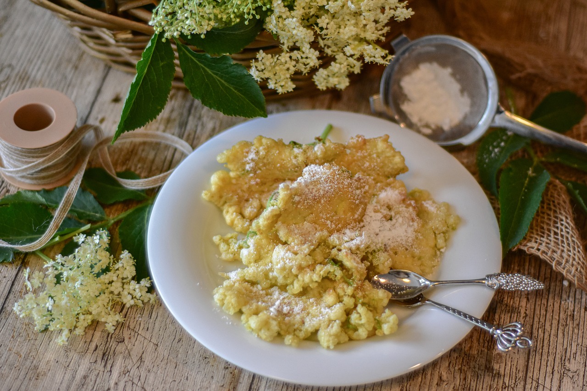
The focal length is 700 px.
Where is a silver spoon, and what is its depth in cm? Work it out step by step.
Location: (420, 284)
Endpoints: (373, 283), (543, 284)
Apparent size = √((543 − 373)² + (284 − 283)²) = 170 px
Real size ≈ 12.0 cm
Distance from the camera = focal length × real size ÷ apparent size = 700 × 12.0 ÷ 170 = 49.4 cm
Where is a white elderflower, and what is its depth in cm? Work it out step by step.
Location: (83, 289)
Endpoints: (16, 311), (134, 271)
Apparent size = √((134 − 16)² + (311 − 271)²) = 125 px
Real size ≈ 9.1 cm
Distance from the camera = focal length × real size ÷ apparent size = 700 × 9.1 ÷ 125 = 51.0 cm
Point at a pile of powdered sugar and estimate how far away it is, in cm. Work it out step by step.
Location: (434, 98)
Endpoints: (413, 70), (454, 125)
Apparent size = √((454 − 413)² + (125 − 70)²) = 69 px
Real size ≈ 6.0 cm
Distance from the camera = focal length × real size ÷ apparent size = 700 × 6.0 ÷ 69 = 60.9 cm
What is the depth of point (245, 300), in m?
0.479
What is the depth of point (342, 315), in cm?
47.0
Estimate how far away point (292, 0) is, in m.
0.519
